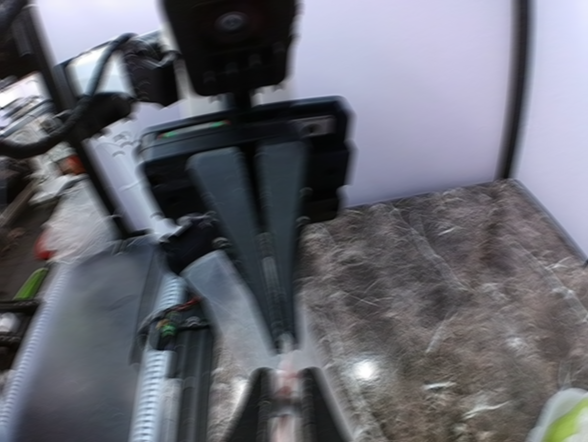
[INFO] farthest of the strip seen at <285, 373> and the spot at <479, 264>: The spot at <479, 264>
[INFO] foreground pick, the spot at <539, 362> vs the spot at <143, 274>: The spot at <539, 362>
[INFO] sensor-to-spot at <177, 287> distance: 58.7 centimeters
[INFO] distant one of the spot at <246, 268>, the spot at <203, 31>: The spot at <246, 268>
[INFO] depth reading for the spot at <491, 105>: 58.6 centimeters
